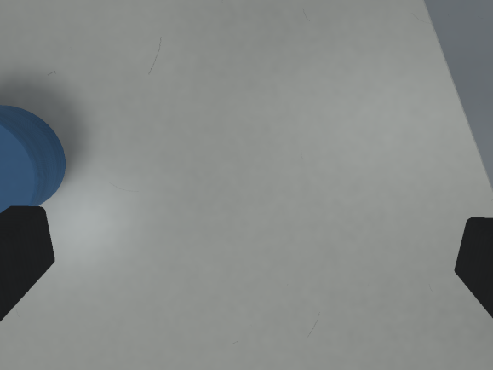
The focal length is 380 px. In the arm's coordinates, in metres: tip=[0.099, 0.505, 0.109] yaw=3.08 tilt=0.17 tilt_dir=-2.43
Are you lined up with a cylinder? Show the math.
Cylinder: pixel (20, 159)
Spot straight below the gripper: (230, 151)
Offset right in the image ≈ -0.097 m
Offset up in the image ≈ 0.002 m
Image right, in the arm's axes = (cos(yaw), sin(yaw)) = (cos(3.08), sin(3.08)) = (-0.998, 0.062)
Image up, in the arm's axes = (-sin(yaw), cos(yaw)) = (-0.062, -0.998)
Move = offset right · image right + offset up · image up = -0.097 · (-0.998, 0.062) + 0.002 · (-0.062, -0.998) = (0.097, -0.008) m
Target = tip + move = (0.099, 0.505) + (0.097, -0.008) = (0.196, 0.497) m
Length of the move = √(0.097² + (-0.008)²) = 0.097 m
Lined up (within 0.02 m)? 0.097 ≥ 0.02, so no
